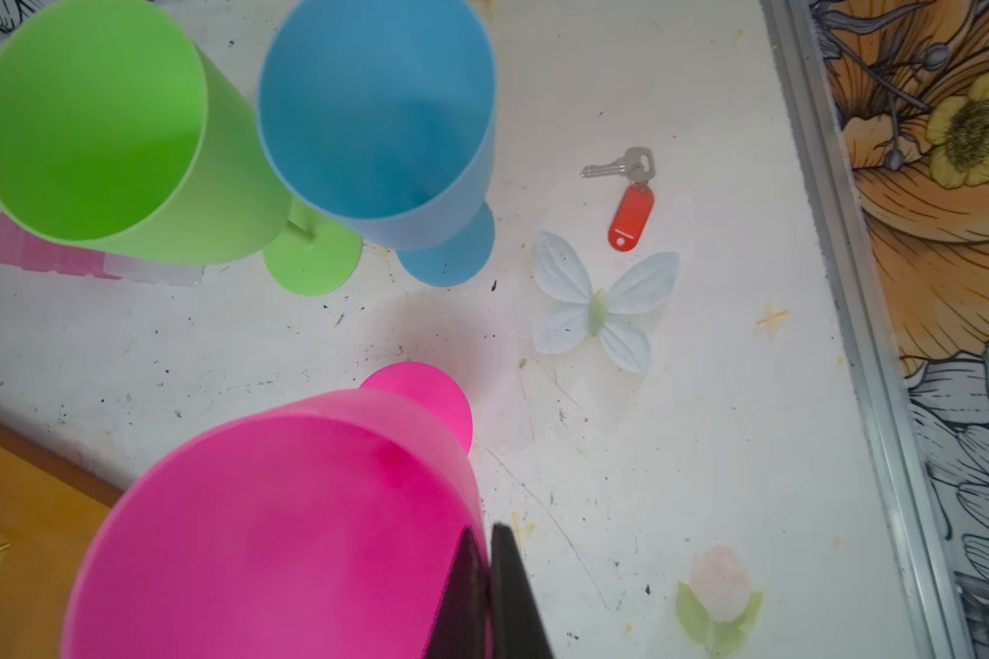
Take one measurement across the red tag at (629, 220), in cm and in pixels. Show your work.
True size ≈ 4.9 cm
Edges: (617, 250), (645, 185)
Size in the image = √((645 − 617)² + (250 − 185)²) = 71 px
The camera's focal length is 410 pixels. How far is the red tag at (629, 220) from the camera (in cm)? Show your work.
Depth = focal length × true size ÷ size in the image = 410 × 4.9 ÷ 71 = 28.3 cm
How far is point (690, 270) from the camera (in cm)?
29.5
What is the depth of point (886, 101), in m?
0.31
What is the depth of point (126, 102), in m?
0.17
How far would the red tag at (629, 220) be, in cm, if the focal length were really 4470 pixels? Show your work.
Depth = focal length × true size ÷ size in the image = 4470 × 4.9 ÷ 71 = 308.5 cm
